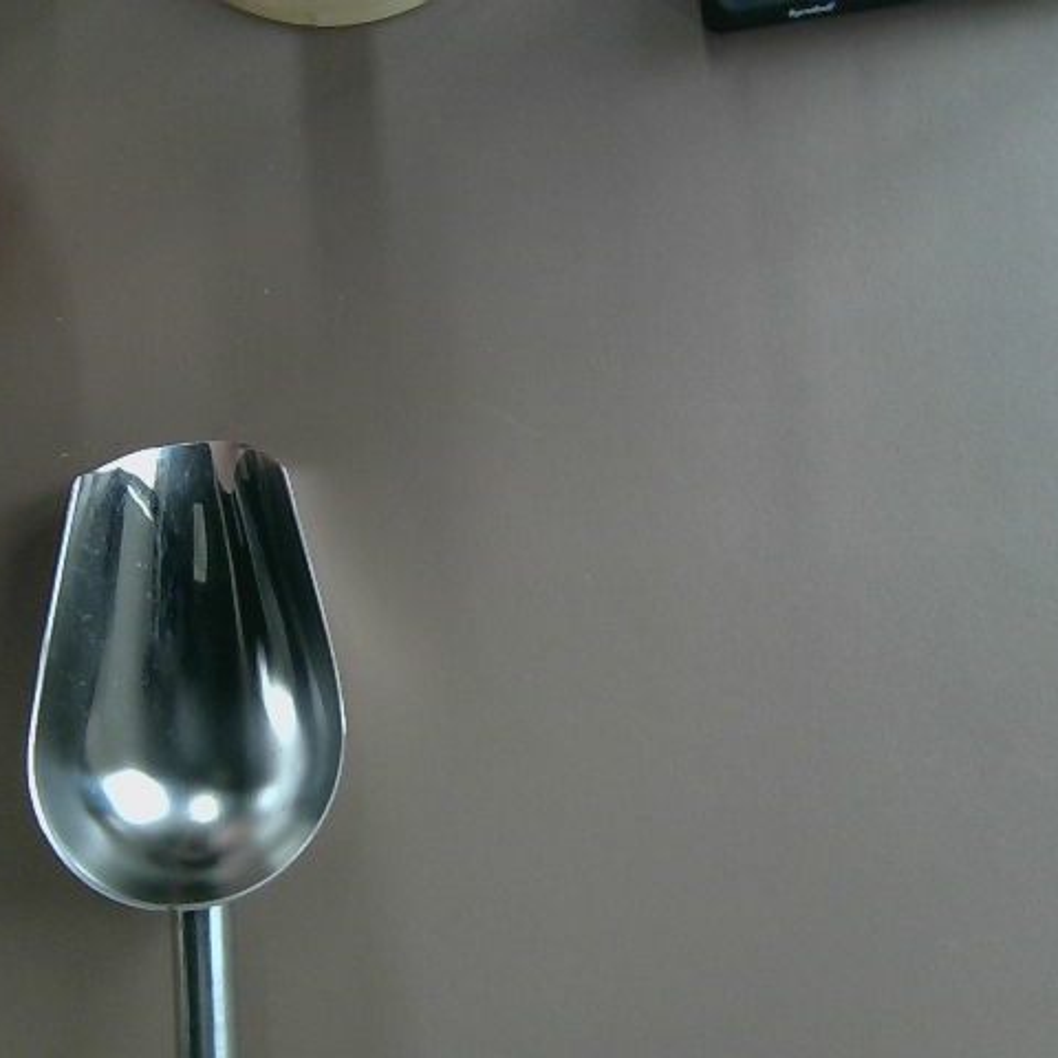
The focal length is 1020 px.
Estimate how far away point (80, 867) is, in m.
0.311
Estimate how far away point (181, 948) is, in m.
0.315
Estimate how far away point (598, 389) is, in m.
0.352
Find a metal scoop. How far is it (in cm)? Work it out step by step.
Location: (190, 706)
Opposite edges: (31, 724), (338, 768)
Size in pixels = √((338 − 31)² + (768 − 724)²) = 310 px
Physical size ≈ 9.7 cm
Depth = focal length × physical size / size in pixels = 1020 × 9.7 / 310 = 31.9 cm
